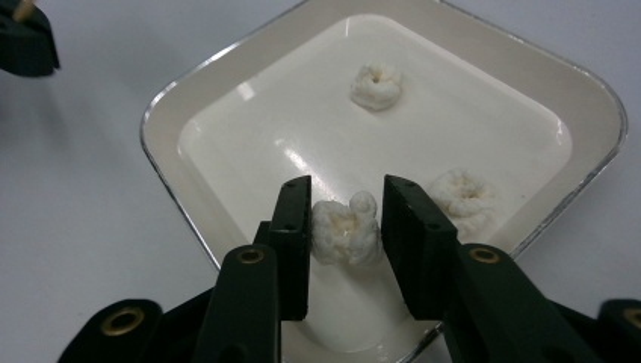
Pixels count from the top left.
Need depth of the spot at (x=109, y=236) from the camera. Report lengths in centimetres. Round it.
Roughly 14 centimetres
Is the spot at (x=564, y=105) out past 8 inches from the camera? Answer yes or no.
No
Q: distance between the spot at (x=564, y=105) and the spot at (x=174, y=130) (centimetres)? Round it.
Roughly 17 centimetres
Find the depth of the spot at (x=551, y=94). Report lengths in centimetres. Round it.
Roughly 13 centimetres
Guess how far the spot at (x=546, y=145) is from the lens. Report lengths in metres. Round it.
Roughly 0.13 metres
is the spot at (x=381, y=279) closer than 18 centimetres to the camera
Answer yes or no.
Yes
